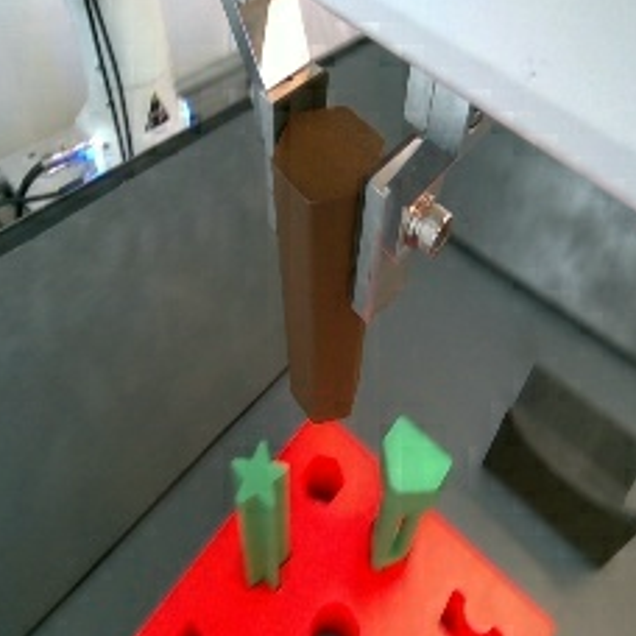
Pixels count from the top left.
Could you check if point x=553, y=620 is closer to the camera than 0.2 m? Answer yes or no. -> no
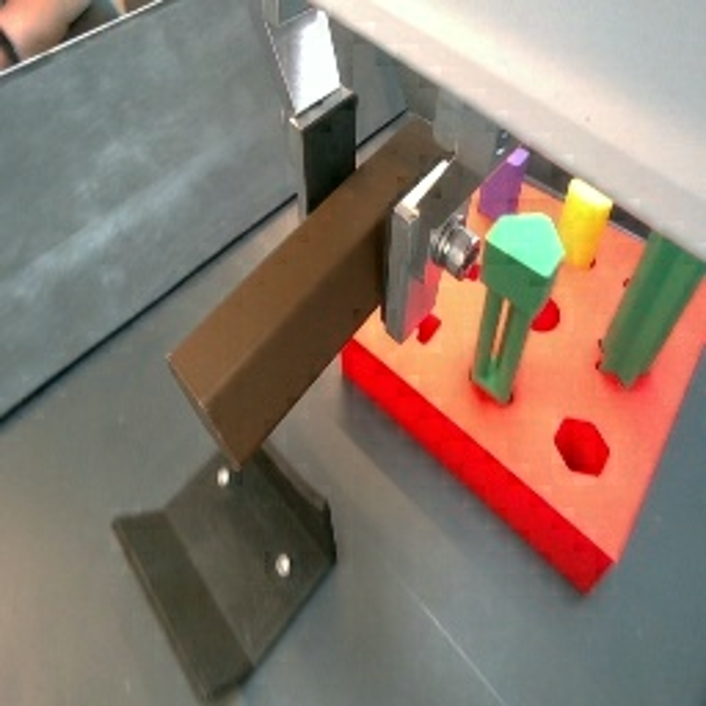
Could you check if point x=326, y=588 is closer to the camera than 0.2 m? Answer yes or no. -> no
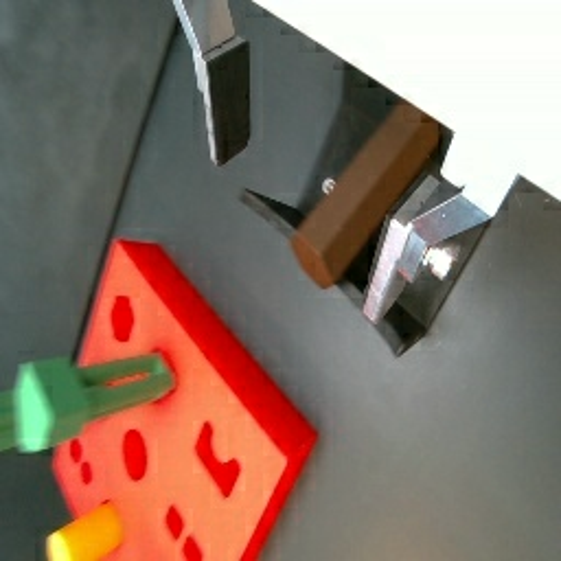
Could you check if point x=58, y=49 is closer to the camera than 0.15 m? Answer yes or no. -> no
